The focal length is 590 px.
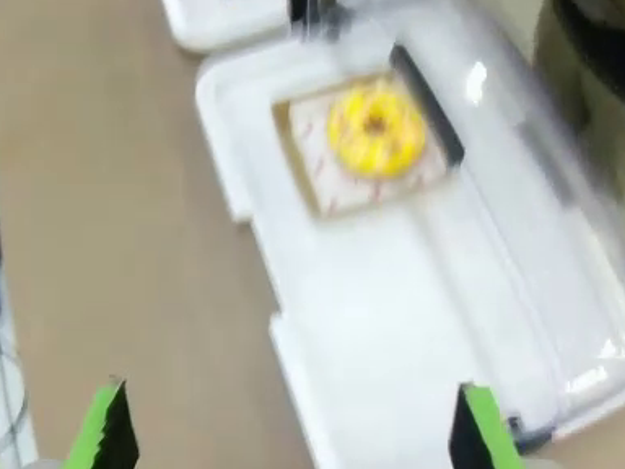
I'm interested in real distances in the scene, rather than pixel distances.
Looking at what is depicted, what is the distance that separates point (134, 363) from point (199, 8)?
0.406 metres

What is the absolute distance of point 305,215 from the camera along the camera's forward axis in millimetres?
548

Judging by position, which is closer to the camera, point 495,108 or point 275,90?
point 495,108

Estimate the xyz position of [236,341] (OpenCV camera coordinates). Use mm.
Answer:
(-66, 94, 511)

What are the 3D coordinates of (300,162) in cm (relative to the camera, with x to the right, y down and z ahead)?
(-1.1, -7.0, 56.5)

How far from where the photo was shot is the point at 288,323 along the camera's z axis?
1.622 ft

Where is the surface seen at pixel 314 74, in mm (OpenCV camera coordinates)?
(4, -168, 606)

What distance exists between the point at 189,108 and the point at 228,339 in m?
0.252

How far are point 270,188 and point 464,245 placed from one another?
7.45 inches

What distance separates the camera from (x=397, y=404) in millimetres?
475

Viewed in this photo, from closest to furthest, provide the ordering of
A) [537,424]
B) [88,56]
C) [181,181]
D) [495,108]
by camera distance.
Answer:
[495,108] → [537,424] → [181,181] → [88,56]

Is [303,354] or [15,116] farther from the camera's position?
[15,116]

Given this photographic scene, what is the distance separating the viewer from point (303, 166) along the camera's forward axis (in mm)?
563

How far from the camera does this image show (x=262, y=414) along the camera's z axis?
0.484m

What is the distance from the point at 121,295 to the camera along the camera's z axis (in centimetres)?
53.0

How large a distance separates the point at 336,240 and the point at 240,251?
8.9 centimetres

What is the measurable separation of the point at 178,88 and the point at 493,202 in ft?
1.312

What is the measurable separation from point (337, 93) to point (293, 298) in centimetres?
21.3

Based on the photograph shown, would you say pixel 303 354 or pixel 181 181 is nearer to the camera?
pixel 303 354

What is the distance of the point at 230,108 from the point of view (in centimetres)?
59.2

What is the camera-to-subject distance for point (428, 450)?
45.7 centimetres

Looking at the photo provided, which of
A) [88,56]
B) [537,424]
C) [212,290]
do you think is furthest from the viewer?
[88,56]

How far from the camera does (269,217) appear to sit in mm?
546
